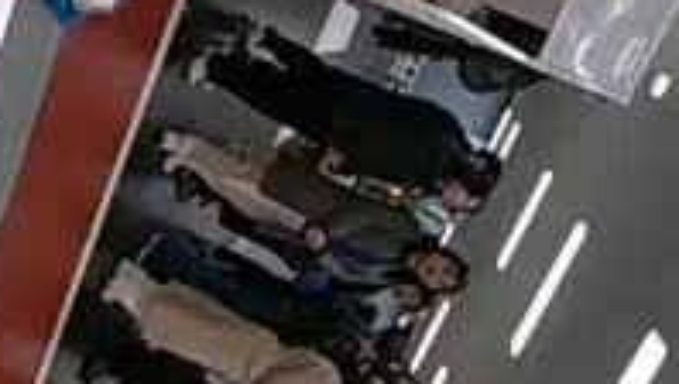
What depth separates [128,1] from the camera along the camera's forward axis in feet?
8.687

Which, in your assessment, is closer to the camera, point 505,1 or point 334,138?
point 505,1

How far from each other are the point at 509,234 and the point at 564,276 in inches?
81.99

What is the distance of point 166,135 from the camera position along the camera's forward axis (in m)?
3.703

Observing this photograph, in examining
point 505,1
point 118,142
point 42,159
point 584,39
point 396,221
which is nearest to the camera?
point 584,39

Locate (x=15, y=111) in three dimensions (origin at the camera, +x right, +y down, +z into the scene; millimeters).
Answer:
(-1018, -252, 2209)

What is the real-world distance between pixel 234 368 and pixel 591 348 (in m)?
2.465

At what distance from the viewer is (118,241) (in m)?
3.749

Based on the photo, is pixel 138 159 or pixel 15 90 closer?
pixel 15 90

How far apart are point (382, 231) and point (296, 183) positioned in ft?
1.565

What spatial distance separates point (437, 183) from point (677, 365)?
5.065ft

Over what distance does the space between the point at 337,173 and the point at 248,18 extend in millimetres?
1237

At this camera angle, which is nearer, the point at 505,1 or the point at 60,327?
the point at 505,1

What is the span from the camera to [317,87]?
353.9 cm

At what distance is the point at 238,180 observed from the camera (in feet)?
12.721

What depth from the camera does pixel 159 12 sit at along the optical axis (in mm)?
2965

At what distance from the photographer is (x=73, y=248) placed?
321.9 cm

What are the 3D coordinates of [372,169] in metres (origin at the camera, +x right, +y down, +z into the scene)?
(0.135, -0.106, 3.441)

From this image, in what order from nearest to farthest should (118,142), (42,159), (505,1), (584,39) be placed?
(584,39) < (505,1) < (42,159) < (118,142)

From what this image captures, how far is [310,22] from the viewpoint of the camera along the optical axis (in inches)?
232.20

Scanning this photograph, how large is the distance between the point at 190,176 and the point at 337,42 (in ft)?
12.188

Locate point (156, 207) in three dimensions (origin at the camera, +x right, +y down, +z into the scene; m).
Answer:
(-1.049, 0.087, 4.144)

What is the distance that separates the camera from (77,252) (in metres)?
3.278
